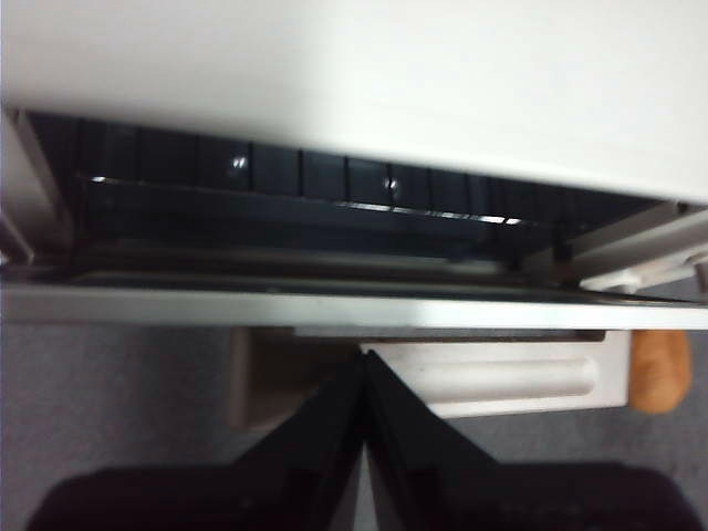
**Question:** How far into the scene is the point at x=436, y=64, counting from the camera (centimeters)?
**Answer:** 14.2

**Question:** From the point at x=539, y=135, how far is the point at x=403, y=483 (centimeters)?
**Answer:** 11.2

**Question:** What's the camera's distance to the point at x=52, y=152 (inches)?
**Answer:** 6.0

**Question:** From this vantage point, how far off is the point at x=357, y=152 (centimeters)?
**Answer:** 12.8

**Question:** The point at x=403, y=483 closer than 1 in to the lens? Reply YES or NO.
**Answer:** NO

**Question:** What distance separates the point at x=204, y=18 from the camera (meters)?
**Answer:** 0.119

